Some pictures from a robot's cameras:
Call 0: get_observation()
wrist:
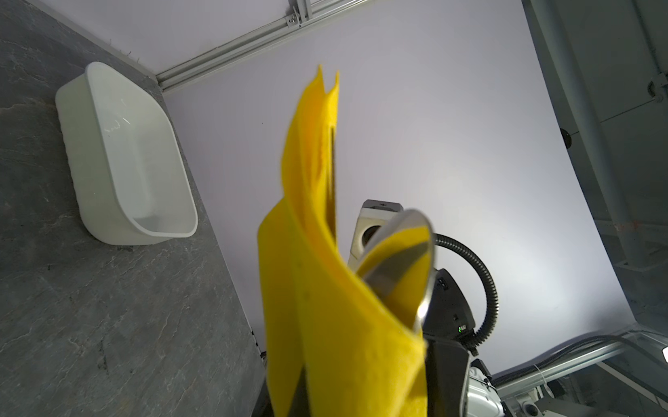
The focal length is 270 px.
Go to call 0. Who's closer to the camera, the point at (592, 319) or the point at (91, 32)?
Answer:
The point at (91, 32)
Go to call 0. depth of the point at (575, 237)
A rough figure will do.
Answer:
731 mm
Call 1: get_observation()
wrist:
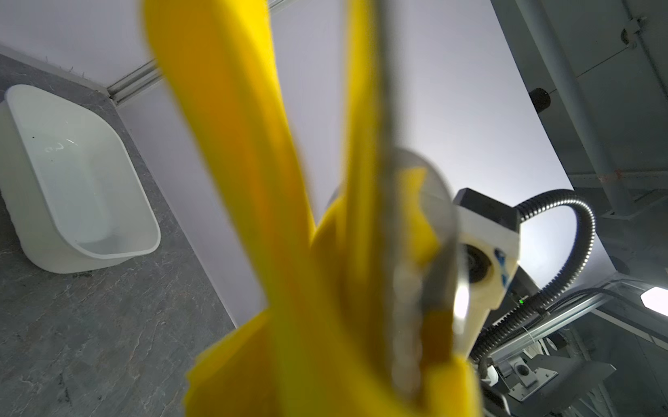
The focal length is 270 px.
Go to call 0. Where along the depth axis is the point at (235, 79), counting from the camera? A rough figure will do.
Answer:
695 mm
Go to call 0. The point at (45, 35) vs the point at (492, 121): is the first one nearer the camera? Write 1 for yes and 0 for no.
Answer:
1
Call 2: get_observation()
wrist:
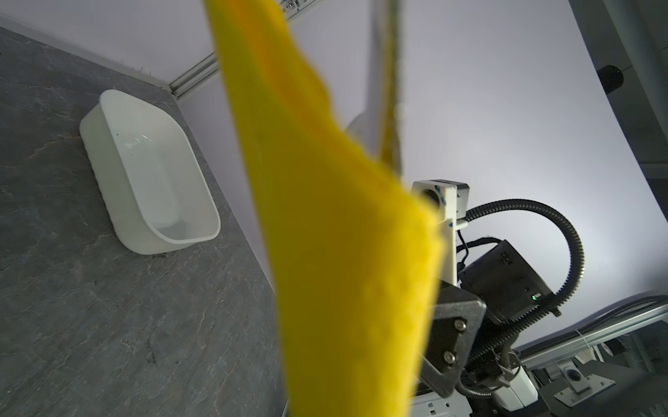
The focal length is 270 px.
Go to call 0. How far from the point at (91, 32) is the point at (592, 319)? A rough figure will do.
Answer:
1283 mm
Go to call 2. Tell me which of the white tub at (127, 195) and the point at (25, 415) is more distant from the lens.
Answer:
The white tub at (127, 195)
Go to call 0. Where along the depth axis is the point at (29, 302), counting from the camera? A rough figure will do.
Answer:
258 mm
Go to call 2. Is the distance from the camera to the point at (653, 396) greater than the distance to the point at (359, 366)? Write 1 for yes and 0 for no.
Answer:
1
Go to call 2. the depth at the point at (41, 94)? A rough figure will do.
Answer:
363 mm
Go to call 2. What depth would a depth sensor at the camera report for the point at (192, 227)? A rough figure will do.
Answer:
498 mm
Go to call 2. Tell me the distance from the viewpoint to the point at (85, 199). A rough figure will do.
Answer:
359 mm
